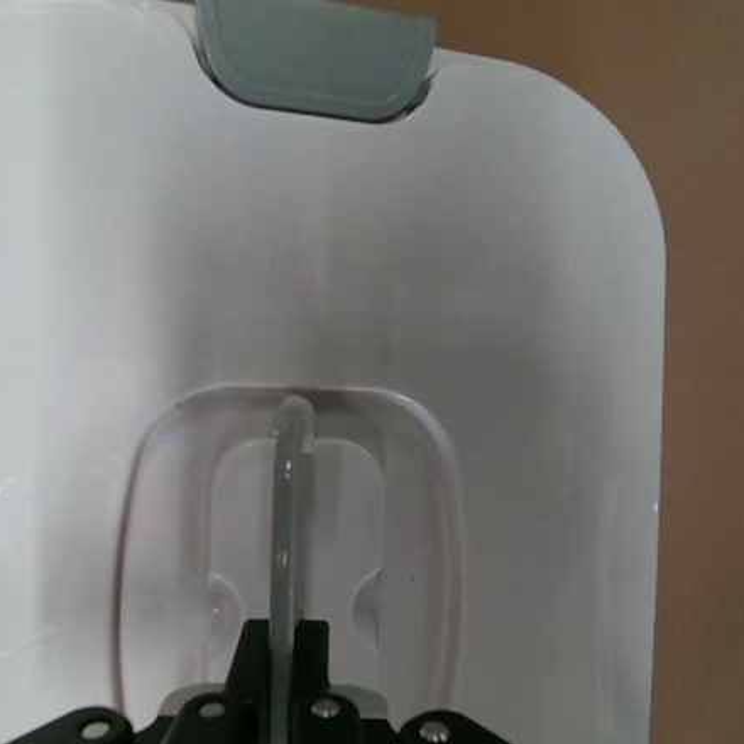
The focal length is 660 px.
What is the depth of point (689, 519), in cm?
38.7
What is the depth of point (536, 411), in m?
0.208
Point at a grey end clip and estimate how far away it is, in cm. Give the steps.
Pixel: (322, 58)
Edges: (201, 41), (424, 71)
Apparent size = √((424 - 201)² + (71 - 41)²) = 225 px
Physical size ≈ 6.7 cm
Depth = focal length × physical size / apparent size = 660 × 6.7 / 225 = 19.7 cm
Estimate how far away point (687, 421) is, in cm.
38.5
